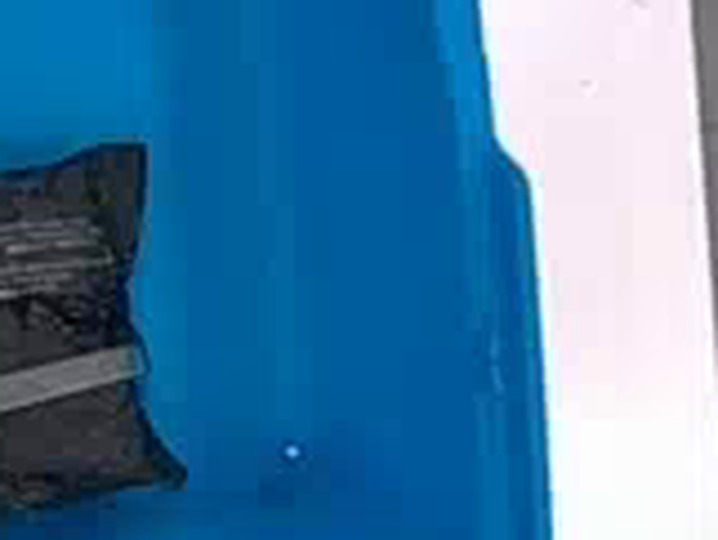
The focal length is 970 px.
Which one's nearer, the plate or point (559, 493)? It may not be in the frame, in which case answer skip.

skip

